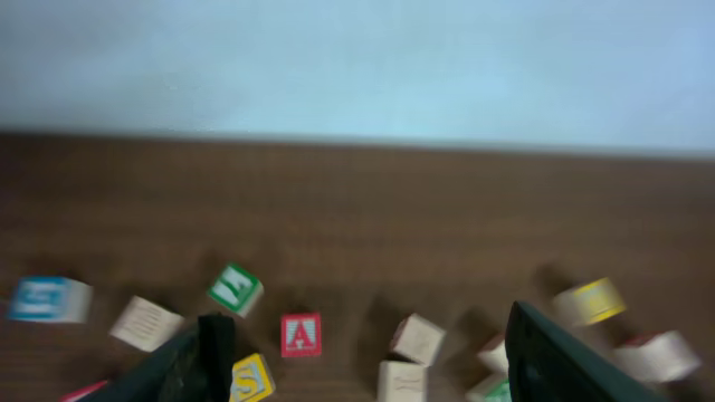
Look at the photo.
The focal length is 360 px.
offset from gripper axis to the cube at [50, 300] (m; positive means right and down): -0.23, 0.12
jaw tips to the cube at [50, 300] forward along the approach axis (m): 0.14
